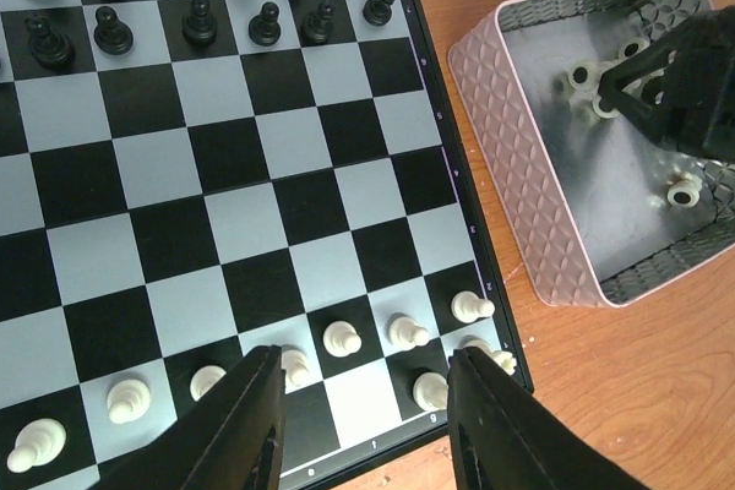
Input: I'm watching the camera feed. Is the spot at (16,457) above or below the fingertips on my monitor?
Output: Below
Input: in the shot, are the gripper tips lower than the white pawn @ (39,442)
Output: No
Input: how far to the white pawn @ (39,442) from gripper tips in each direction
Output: Left: 11.9 cm / down: 8.0 cm / forward: 4.7 cm
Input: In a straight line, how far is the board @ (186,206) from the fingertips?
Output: 14.5 cm
